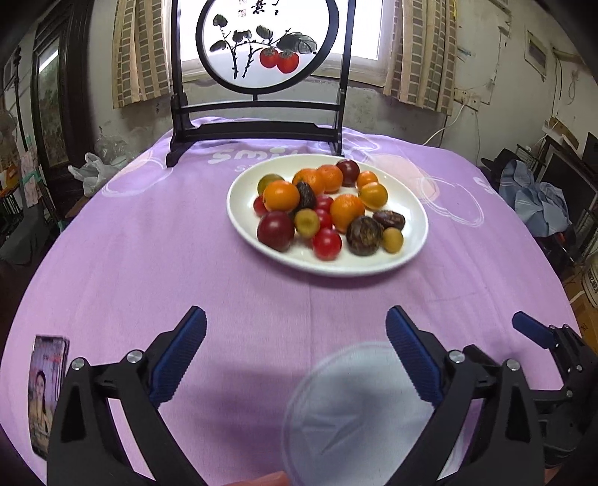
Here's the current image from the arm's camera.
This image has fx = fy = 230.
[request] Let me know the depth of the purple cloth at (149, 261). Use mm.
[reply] 228 millimeters
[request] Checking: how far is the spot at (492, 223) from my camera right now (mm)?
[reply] 314 millimeters
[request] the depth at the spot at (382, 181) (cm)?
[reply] 34.2 centimeters
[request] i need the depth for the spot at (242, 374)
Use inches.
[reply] 6.2 inches
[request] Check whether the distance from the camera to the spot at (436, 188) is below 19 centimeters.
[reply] No
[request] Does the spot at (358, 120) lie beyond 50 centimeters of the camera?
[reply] Yes
